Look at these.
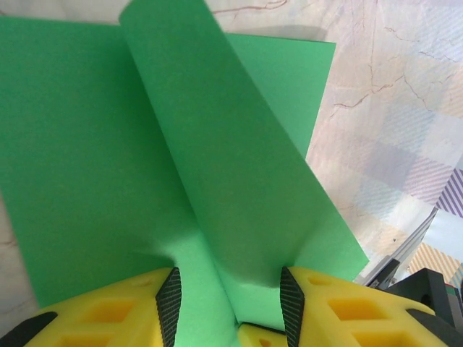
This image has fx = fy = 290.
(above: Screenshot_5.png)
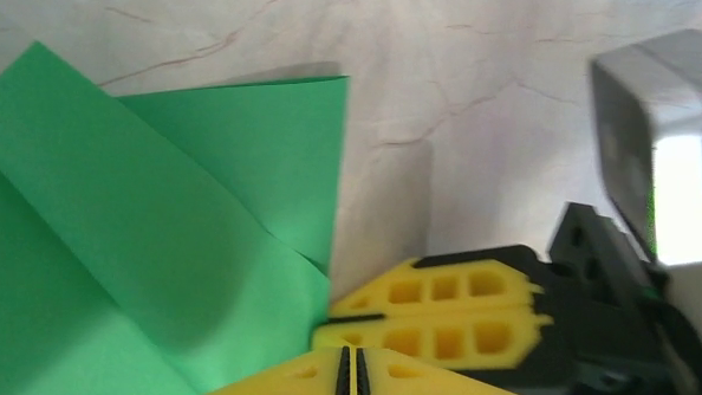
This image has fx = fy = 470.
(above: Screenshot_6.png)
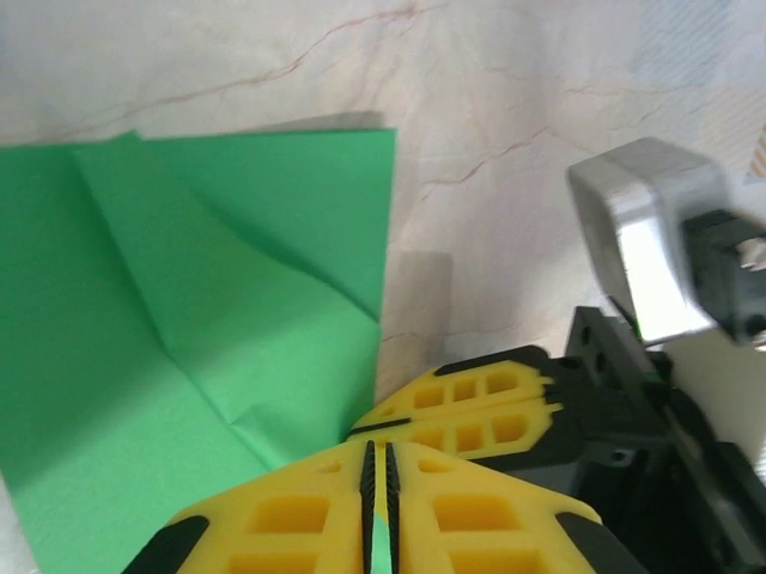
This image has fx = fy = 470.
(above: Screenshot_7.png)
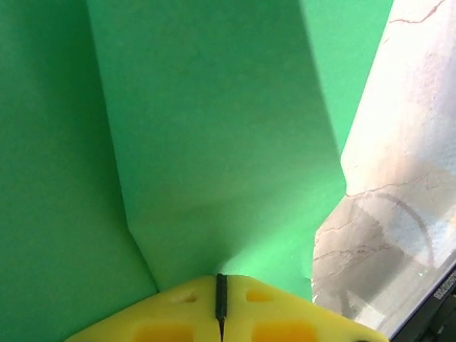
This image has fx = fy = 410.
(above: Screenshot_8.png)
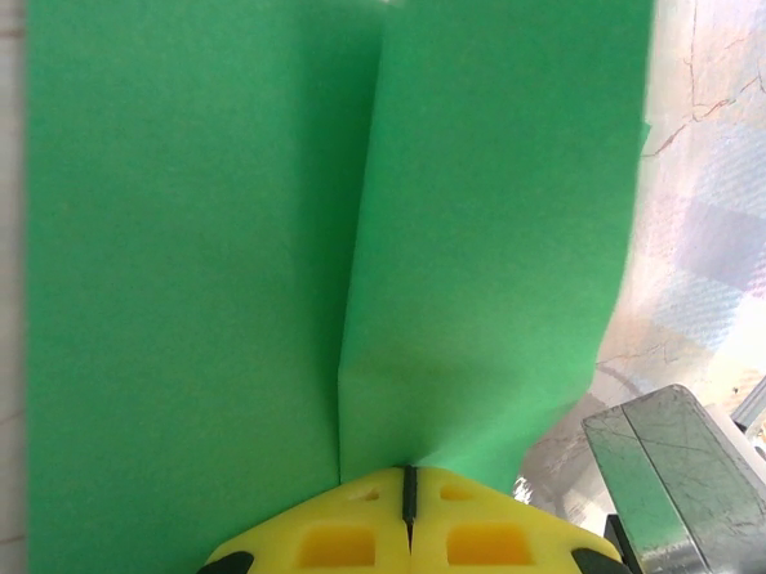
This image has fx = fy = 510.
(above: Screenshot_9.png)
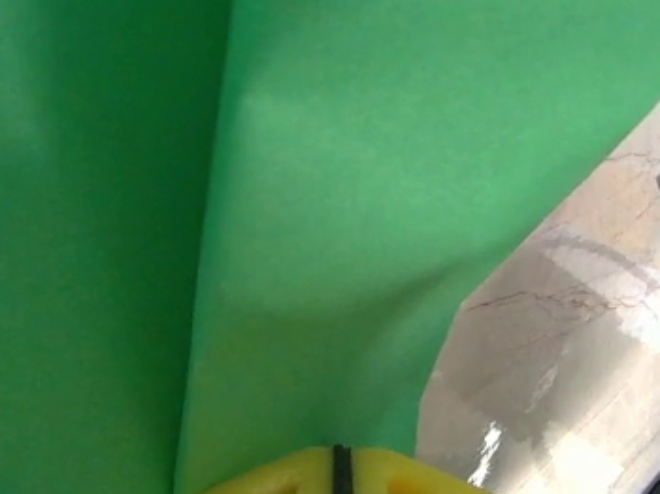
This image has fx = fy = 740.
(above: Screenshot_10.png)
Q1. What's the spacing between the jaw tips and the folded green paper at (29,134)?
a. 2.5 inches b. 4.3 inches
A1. a. 2.5 inches

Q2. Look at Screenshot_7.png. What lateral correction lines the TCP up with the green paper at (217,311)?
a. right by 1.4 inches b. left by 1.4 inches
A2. b. left by 1.4 inches

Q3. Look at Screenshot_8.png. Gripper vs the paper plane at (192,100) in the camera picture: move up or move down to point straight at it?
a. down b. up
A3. b. up

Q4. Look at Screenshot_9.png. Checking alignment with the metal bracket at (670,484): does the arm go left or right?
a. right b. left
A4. a. right

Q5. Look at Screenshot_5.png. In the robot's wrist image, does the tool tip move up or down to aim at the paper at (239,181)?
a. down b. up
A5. b. up

